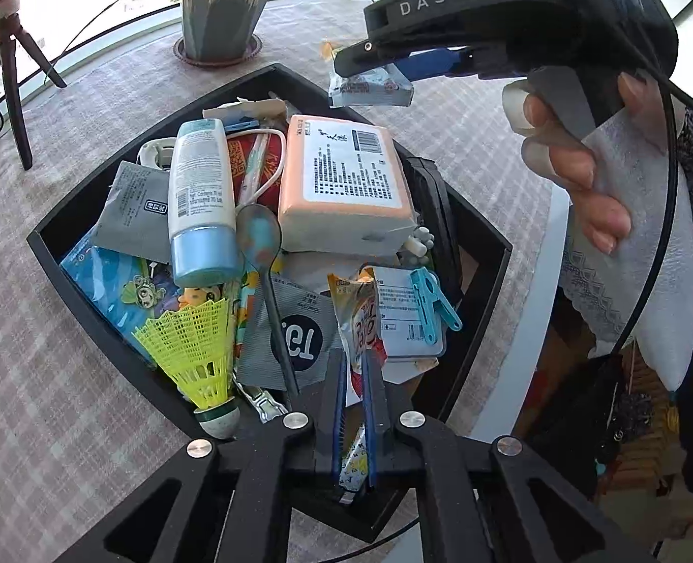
Q: Depth of point (471, 246) from the viewer?
[1] 22.4 cm
[2] 36.3 cm
[3] 13.8 cm
A: 2
Q: What's the length of the vector from point (556, 161) to point (172, 286)?
[1] 12.6 cm
[2] 49.7 cm
[3] 25.1 cm
A: 3
Q: Range to point (312, 418)?
[1] 7.8 cm
[2] 15.1 cm
[3] 56.6 cm
[4] 29.2 cm
A: 1
Q: How far away does point (129, 237) sit from the point where this was shot?
[1] 13.3 cm
[2] 18.7 cm
[3] 6.7 cm
[4] 9.4 cm
A: 2
